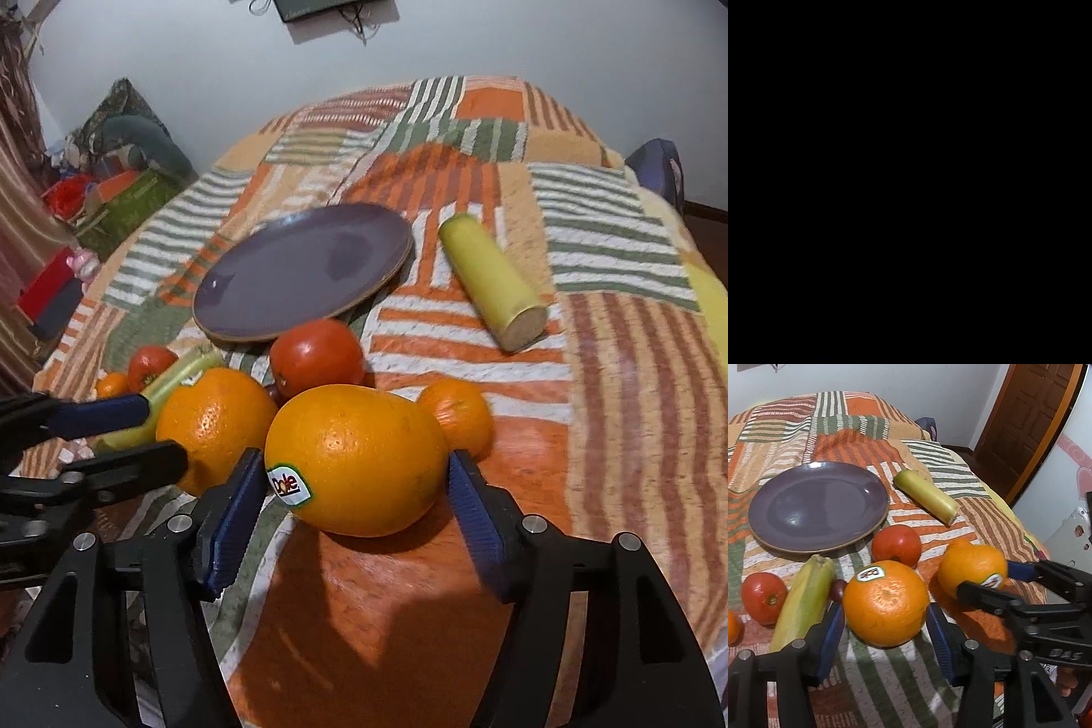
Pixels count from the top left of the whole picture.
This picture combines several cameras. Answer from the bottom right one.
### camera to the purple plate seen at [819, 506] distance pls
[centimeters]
Roughly 23.5 cm.

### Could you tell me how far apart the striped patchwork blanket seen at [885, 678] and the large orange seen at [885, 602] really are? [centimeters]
Roughly 6.0 cm.

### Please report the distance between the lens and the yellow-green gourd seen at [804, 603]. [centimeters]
Roughly 13.3 cm.

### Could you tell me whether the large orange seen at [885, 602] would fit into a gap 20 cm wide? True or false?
True.

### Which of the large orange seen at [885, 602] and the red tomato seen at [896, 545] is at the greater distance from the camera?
The red tomato.

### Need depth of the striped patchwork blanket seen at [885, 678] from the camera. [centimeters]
Roughly 12.2 cm.

